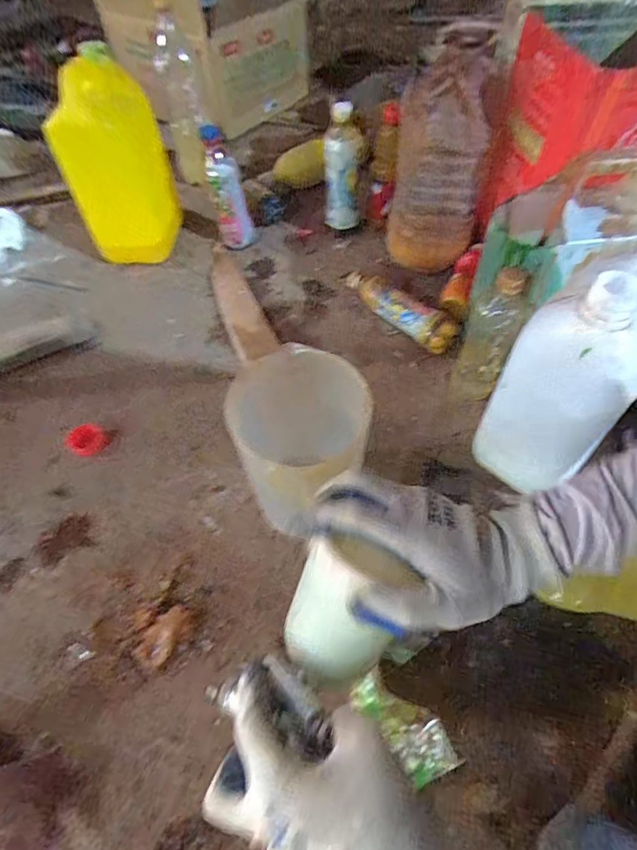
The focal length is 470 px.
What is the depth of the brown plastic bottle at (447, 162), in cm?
76.3
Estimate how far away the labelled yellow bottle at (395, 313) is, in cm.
77.2
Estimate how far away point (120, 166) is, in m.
0.746
